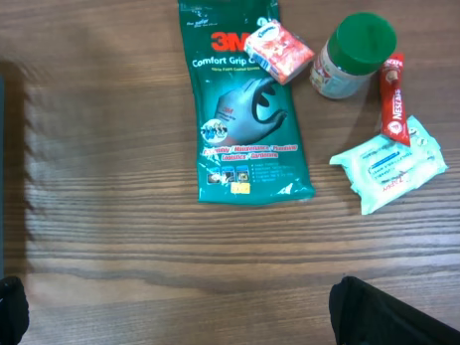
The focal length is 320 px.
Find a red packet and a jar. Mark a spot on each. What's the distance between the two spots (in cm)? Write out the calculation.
Red packet: at (393, 109), depth ≈ 38.2 cm
Jar: at (360, 45), depth ≈ 34.6 cm
Gap across the image ≈ 8.6 cm
Depth gap = 38.2 - 34.6 = 3.6 cm
Straight-line distance = √(gap across the image² + depth gap²) = √(8.6² + 3.6²) = 9.3 cm
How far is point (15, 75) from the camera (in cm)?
43.9
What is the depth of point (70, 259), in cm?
37.8
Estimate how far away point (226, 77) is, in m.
0.411
